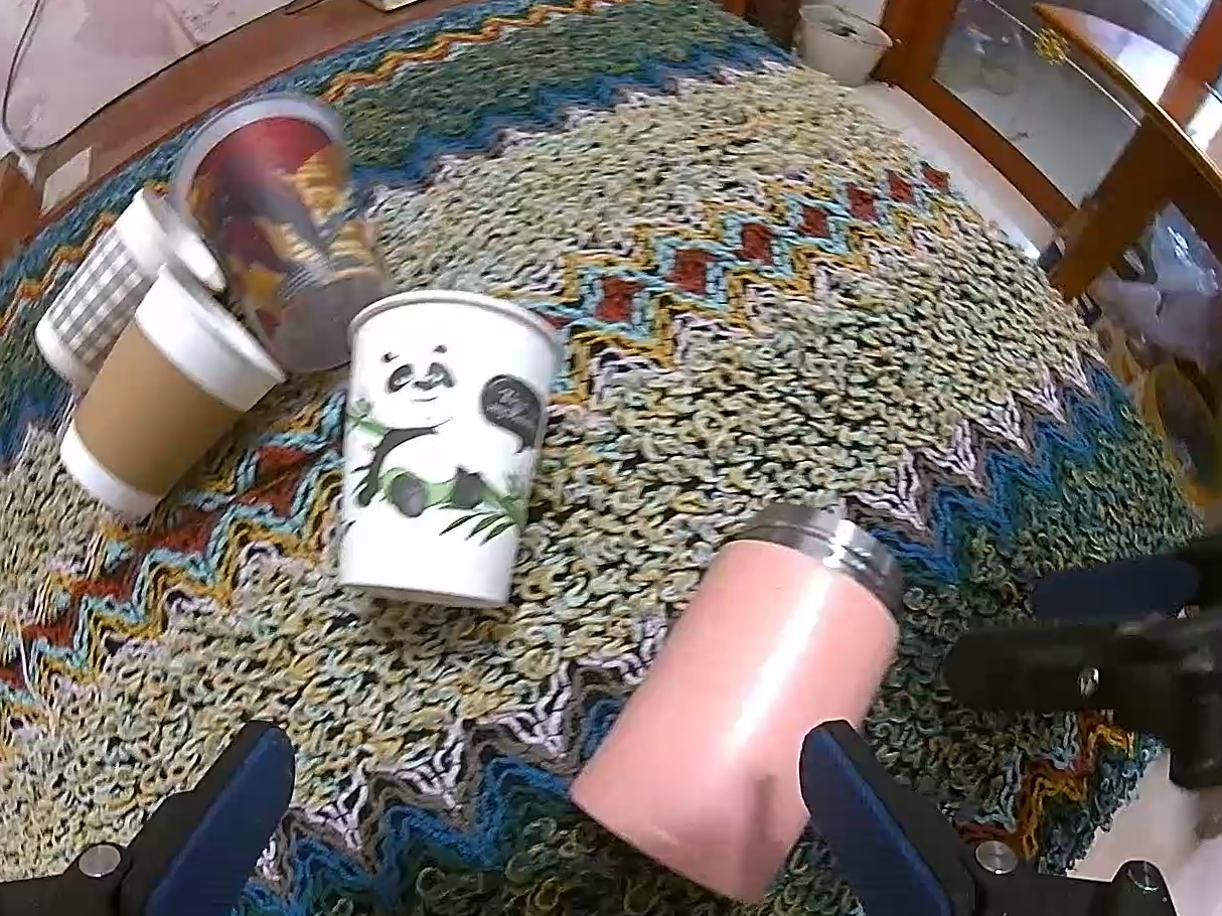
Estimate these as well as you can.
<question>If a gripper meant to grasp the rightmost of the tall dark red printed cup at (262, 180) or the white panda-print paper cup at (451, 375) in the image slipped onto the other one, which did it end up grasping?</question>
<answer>the tall dark red printed cup</answer>
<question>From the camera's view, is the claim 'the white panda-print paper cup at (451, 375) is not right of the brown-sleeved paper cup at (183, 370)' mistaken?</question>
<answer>yes</answer>
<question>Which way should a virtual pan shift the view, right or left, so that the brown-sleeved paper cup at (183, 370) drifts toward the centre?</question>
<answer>left</answer>
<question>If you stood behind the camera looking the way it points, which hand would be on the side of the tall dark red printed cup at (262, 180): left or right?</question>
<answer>left</answer>
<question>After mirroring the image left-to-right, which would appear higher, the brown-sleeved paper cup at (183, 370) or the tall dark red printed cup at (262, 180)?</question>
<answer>the tall dark red printed cup</answer>
